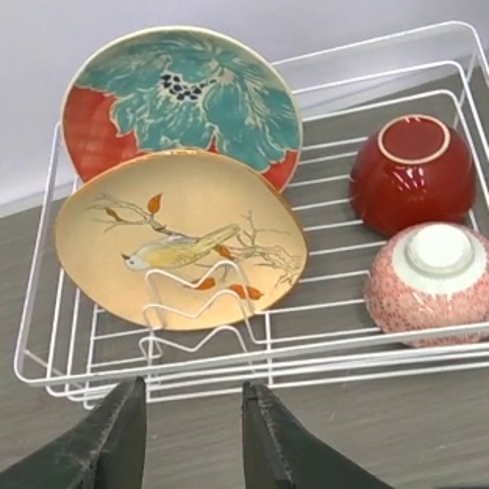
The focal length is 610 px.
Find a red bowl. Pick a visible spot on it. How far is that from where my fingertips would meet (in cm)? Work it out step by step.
Where the fingertips would meet: pixel (189, 398), depth ~ 14.9 cm
Red bowl: pixel (411, 172), depth ~ 51.6 cm
Forward = object depth - fingertip depth = 51.6 - 14.9 = 36.7 cm
Right of the fingertips ~ 18.1 cm
Down from the fingertips ~ -14.6 cm
Distance = sqrt(forward**2 + right**2 + down**2) = sqrt(36.7**2 + 18.1**2 + (-14.6)**2) = 43.4 cm
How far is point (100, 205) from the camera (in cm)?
46.7
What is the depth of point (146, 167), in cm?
43.1
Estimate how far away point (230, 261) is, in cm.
52.0
